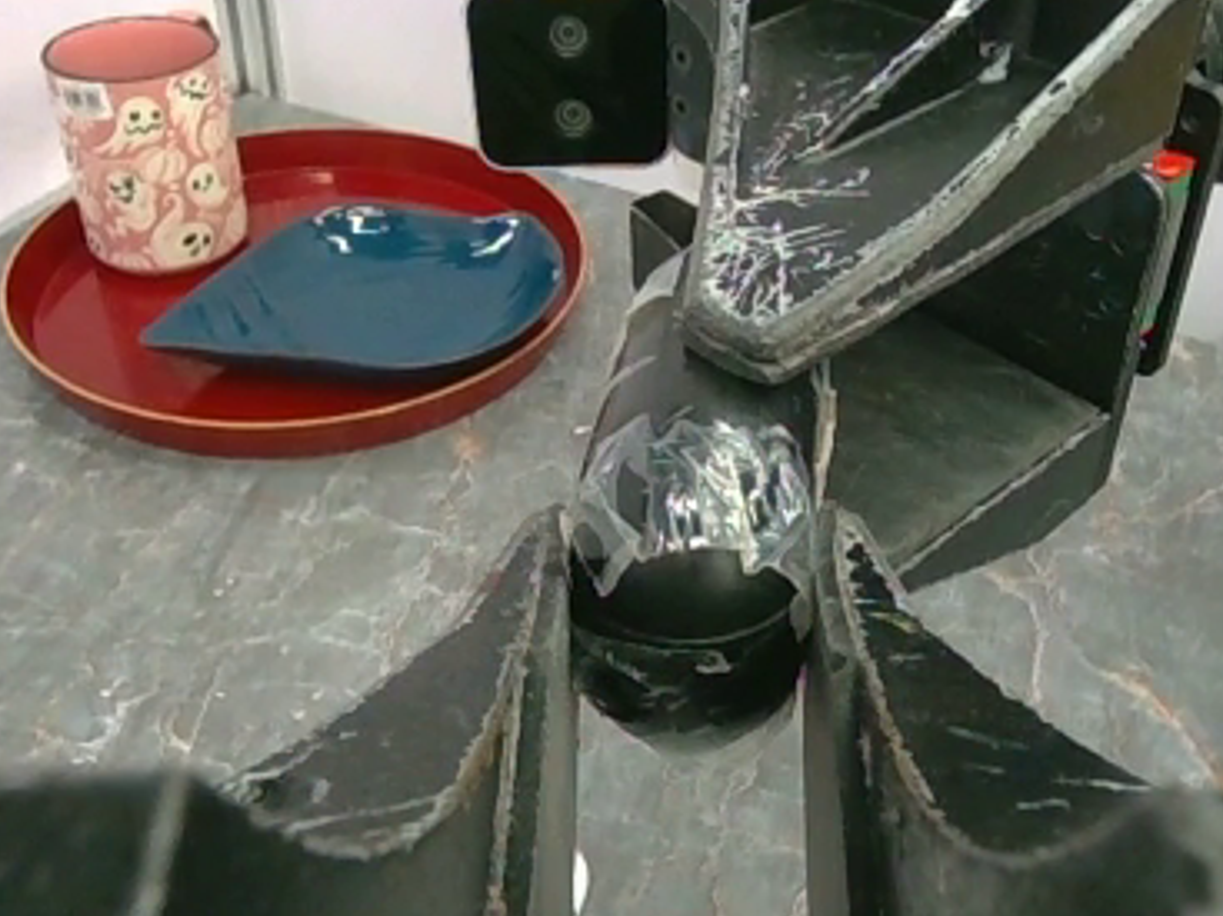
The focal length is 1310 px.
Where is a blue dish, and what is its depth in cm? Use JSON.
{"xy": [371, 291], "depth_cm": 68.8}
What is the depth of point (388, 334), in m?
0.66
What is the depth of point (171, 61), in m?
0.67
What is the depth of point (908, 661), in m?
0.10
